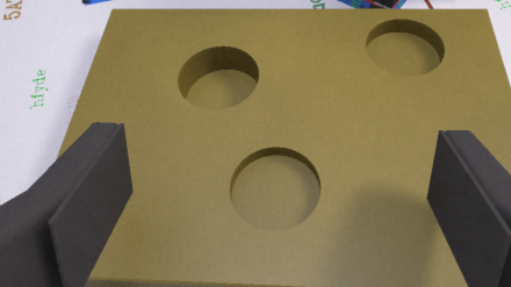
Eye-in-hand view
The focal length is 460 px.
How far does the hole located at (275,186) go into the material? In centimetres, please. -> 0.5 cm.
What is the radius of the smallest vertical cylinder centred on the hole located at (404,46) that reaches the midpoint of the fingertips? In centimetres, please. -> 6.7 cm.
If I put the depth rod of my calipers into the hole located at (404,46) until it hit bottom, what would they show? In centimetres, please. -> 0.7 cm.
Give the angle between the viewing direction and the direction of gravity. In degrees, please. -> 31°.
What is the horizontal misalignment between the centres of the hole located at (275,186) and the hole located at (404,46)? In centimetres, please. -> 6.8 cm.
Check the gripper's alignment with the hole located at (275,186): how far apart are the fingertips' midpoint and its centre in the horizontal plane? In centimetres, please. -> 0.2 cm.
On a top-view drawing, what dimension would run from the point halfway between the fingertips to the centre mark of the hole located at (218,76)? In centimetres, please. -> 4.6 cm.
